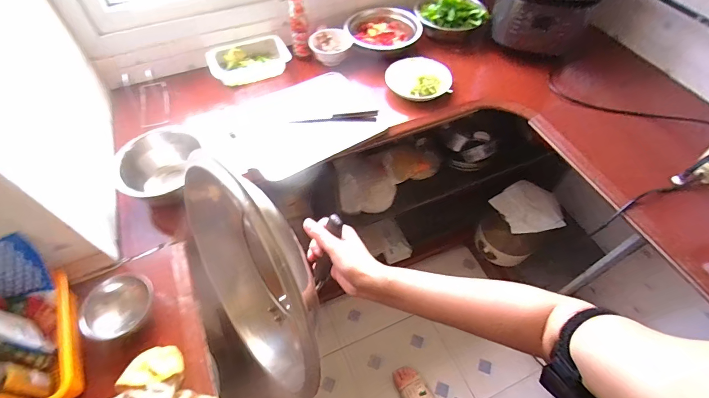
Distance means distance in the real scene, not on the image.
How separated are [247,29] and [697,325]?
1.53m

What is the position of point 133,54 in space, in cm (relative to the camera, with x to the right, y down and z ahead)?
(-60.5, -39.6, 97.9)

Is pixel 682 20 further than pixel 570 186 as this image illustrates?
No

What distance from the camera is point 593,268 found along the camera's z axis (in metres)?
1.11

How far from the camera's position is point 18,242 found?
57.3cm

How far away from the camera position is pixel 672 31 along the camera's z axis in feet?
3.25

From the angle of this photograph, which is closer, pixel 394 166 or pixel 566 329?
pixel 566 329

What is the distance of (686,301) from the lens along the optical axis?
975 millimetres

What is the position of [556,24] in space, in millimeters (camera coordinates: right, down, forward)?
(583, -503, 1034)

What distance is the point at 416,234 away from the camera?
1.64 metres

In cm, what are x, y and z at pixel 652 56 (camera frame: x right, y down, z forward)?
(91.7, -43.9, 109.9)

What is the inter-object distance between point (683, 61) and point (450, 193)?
866 millimetres

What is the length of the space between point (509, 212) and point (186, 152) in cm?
102.4

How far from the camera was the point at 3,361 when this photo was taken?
0.53 metres

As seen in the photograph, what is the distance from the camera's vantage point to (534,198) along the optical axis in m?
1.26

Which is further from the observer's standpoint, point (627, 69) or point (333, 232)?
point (627, 69)

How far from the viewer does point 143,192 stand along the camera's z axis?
79.6cm

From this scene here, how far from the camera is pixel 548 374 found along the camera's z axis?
39.8 centimetres

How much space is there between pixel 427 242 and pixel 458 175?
33.3 centimetres

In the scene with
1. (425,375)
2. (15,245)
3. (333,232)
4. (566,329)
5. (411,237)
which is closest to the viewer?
(566,329)

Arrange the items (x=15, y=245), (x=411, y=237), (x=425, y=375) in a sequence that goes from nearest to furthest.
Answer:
(x=15, y=245), (x=425, y=375), (x=411, y=237)

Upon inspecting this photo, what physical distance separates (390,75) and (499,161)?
0.72 meters

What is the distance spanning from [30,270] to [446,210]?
55.43 inches
